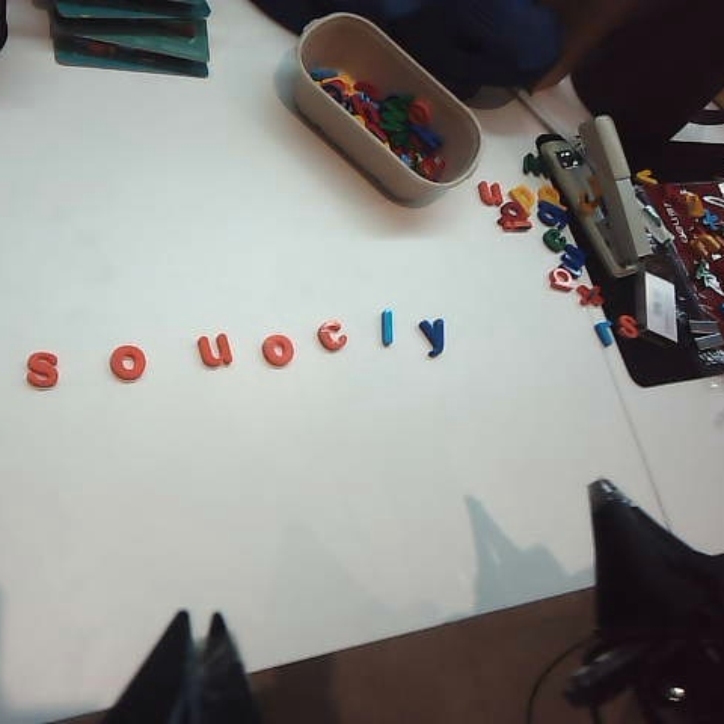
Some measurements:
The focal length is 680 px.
tool tip to the letter magnets at column 225, row 352 along axis (centimetres): 38.5
